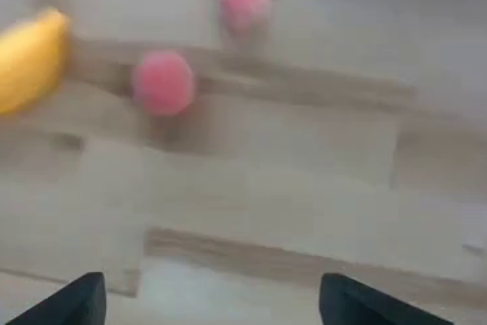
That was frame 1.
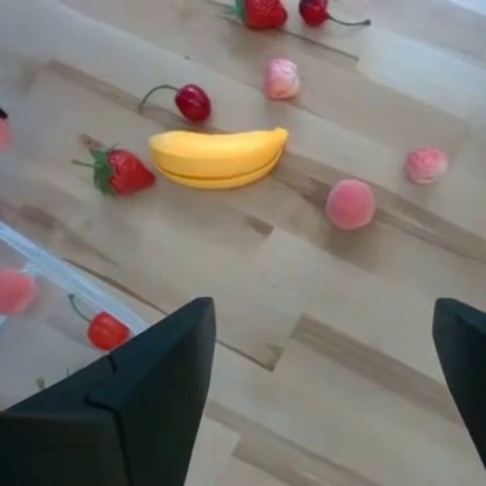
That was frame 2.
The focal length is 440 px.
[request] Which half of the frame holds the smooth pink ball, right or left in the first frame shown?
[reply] left
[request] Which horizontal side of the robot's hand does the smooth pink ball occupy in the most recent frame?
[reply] right
